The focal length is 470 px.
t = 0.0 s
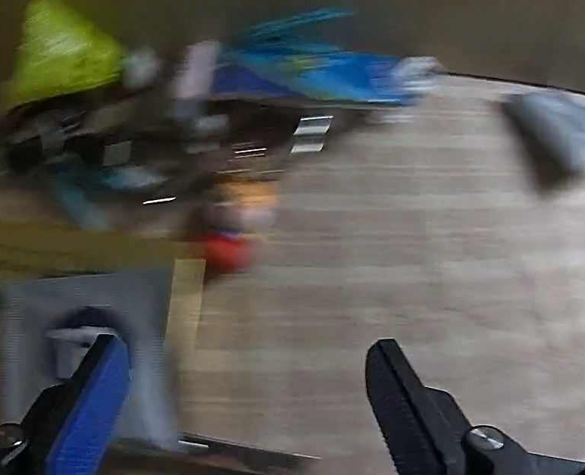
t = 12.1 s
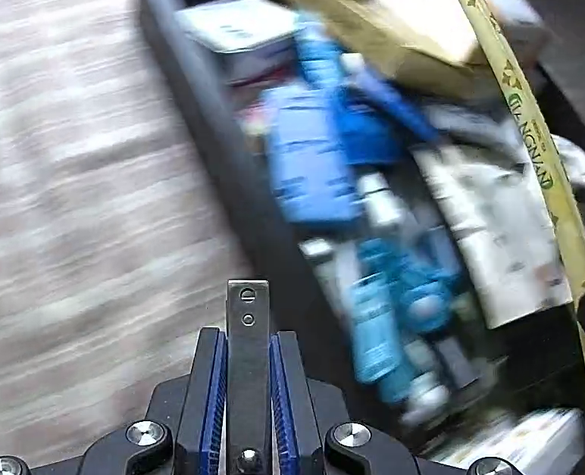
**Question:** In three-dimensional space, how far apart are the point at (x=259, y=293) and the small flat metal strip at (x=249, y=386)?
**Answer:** 28mm

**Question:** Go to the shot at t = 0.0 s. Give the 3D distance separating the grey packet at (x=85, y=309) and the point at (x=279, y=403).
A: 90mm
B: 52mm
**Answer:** A

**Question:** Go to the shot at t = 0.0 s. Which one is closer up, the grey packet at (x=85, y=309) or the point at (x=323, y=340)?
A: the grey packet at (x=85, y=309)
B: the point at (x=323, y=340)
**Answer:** A

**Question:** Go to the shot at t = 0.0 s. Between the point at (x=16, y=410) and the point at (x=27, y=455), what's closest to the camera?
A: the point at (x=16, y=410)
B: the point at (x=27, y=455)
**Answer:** B

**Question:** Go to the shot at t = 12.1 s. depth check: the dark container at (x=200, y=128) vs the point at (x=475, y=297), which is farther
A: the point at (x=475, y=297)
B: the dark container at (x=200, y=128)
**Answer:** B

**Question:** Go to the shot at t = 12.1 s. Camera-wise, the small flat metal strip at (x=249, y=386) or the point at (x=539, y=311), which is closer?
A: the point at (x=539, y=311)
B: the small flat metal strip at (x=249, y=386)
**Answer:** B

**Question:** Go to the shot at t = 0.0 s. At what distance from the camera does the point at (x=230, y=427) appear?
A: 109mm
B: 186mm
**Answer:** B

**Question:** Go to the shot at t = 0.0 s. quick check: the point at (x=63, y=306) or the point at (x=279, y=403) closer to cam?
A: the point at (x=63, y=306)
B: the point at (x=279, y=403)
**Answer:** A

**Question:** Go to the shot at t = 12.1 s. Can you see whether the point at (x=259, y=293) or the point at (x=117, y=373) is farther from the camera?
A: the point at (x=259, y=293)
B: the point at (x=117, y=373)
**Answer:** B

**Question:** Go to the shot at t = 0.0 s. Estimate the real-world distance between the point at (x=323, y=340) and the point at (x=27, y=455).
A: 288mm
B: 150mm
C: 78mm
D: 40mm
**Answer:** B

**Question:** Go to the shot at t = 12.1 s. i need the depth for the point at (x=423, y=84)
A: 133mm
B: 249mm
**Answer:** B

